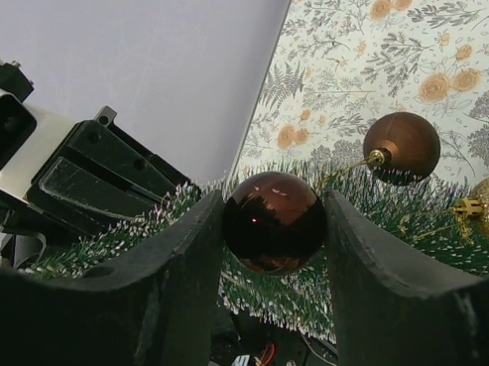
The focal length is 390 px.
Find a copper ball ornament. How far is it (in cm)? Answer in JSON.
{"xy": [402, 142], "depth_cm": 23.1}
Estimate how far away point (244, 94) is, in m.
0.869
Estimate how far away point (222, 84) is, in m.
0.832
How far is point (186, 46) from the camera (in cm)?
76.9
